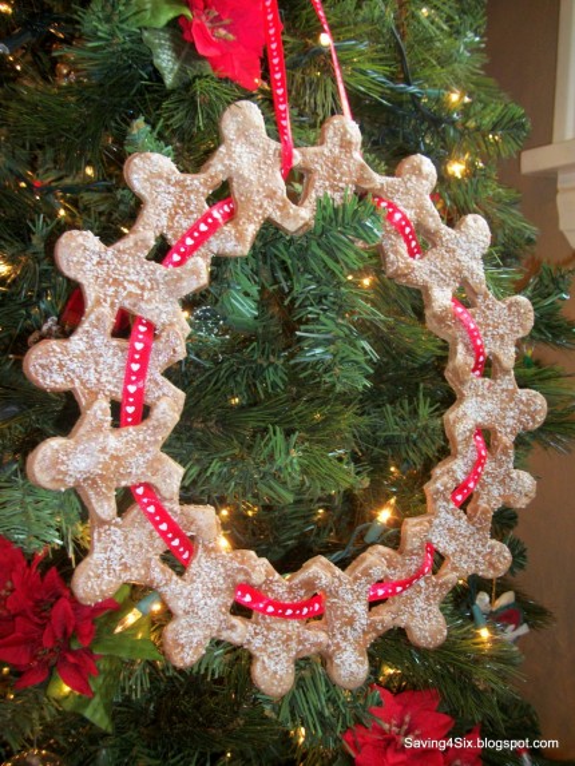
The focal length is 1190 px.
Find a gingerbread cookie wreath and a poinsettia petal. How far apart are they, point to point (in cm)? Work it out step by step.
Gingerbread cookie wreath: at (158, 342), depth ≈ 59.2 cm
Poinsettia petal: at (238, 67), depth ≈ 63.2 cm
Offset across the image ≈ 15.3 cm
Depth offset = 63.2 - 59.2 = 4.0 cm
Distance = √(offset across the image² + depth offset²) = √(15.3² + 4.0²) = 15.8 cm
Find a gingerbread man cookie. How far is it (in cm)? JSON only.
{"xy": [250, 181], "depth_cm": 61.1}
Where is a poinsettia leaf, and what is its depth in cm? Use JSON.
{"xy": [99, 698], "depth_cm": 62.9}
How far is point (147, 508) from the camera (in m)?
0.591
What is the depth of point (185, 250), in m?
0.600
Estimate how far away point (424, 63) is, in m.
0.800
